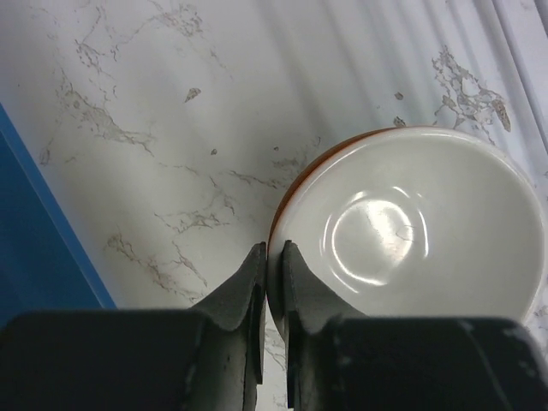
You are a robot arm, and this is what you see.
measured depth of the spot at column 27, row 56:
0.215 m.
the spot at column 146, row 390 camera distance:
0.030 m.
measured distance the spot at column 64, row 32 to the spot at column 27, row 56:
0.030 m.
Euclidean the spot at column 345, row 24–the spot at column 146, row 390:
0.212 m.
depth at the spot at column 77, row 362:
0.032 m.
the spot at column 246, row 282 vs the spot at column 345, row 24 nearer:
The spot at column 246, row 282.
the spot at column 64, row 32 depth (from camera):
0.210 m.
